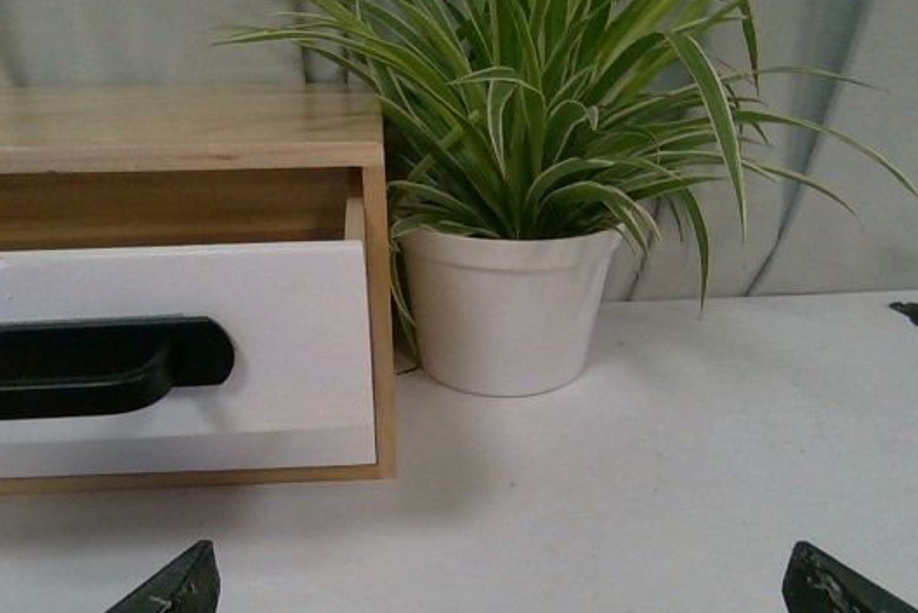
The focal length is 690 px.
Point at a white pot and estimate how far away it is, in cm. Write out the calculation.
Location: (509, 309)
Edges: (411, 312), (595, 313)
Apparent size = √((595 − 411)² + (313 − 312)²) = 184 px
True size ≈ 14.0 cm
Distance from the camera = focal length × true size ÷ apparent size = 690 × 14.0 ÷ 184 = 52.5 cm
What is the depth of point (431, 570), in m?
0.38
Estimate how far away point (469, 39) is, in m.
0.48
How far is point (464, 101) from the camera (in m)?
0.45
